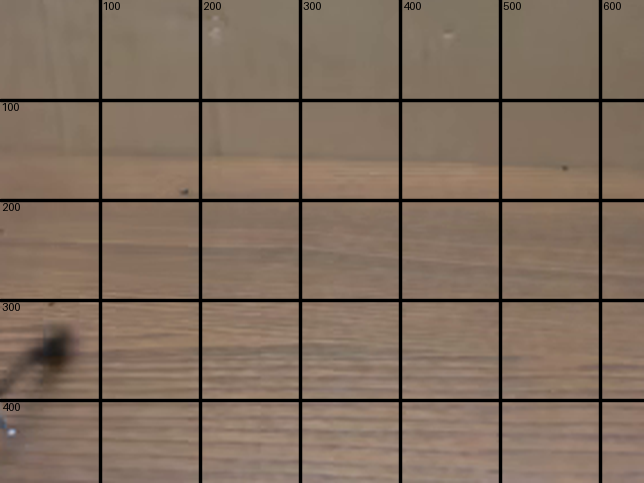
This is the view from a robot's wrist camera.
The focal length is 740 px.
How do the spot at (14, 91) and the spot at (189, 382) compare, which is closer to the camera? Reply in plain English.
I'd say the spot at (189, 382).

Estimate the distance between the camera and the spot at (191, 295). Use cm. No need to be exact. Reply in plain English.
It's roughly 46 cm from the lens.

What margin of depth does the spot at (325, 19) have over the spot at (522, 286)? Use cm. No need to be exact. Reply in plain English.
The spot at (325, 19) is farther by 13 cm.

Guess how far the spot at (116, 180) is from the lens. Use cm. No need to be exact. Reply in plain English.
Close to 61 cm.

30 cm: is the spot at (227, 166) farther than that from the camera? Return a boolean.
true

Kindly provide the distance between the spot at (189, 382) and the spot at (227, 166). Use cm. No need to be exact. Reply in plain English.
27 cm

